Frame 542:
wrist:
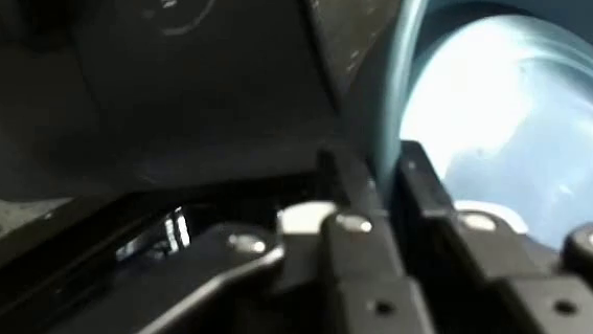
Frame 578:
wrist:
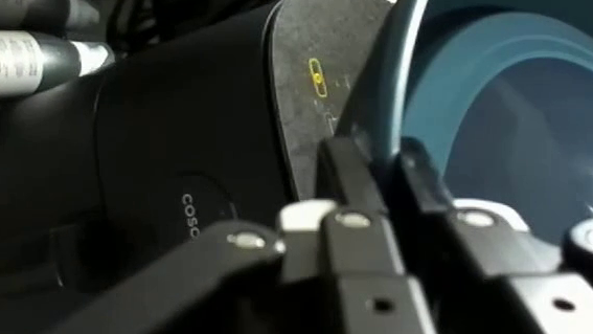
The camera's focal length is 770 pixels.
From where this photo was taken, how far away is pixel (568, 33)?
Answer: 26.8 centimetres
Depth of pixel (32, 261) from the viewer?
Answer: 43.1 centimetres
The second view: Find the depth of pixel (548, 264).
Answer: 12.2 centimetres
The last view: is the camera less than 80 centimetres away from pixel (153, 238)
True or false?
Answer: true
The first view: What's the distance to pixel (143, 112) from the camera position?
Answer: 38.0 centimetres
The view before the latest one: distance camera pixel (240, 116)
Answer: 36.3 centimetres
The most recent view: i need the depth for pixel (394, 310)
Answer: 10.0 centimetres
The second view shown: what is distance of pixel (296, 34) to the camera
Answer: 44.1 centimetres
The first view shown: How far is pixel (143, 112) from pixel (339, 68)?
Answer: 10.7 centimetres
